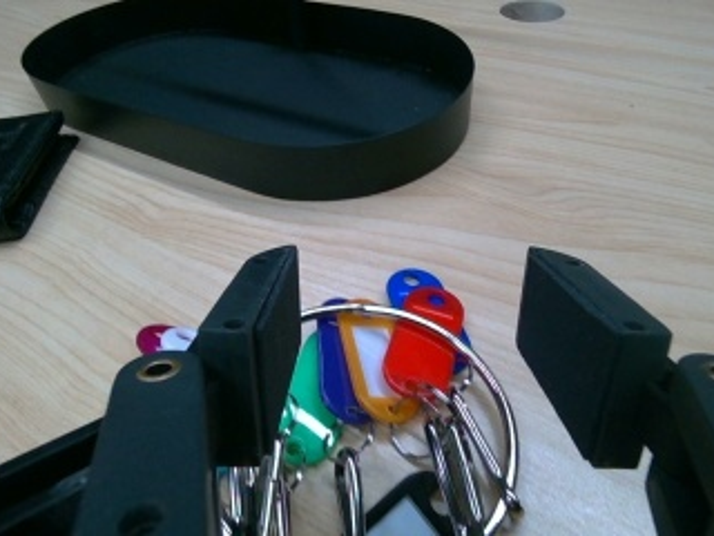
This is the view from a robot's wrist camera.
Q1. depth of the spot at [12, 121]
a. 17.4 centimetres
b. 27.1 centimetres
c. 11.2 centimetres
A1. b. 27.1 centimetres

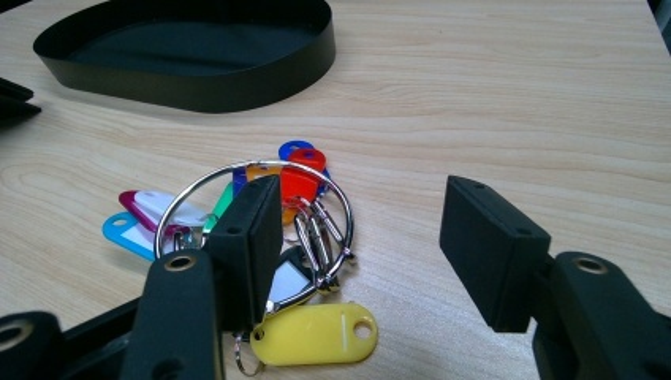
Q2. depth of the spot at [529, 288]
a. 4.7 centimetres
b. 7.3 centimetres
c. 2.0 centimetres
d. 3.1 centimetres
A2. b. 7.3 centimetres

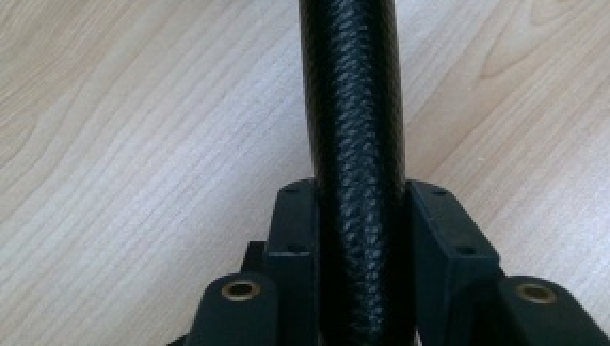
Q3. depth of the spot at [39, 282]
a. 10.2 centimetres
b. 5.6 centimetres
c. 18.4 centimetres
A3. c. 18.4 centimetres

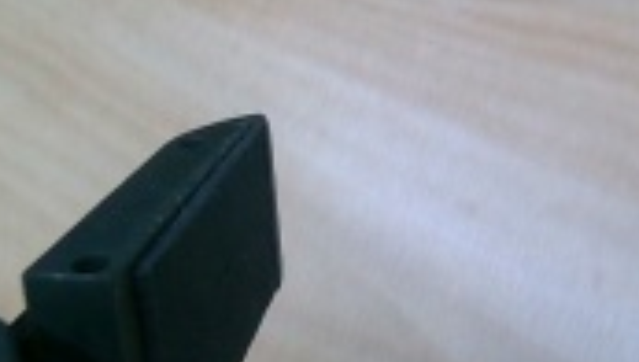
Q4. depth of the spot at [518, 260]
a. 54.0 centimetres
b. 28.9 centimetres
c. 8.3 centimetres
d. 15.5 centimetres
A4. d. 15.5 centimetres

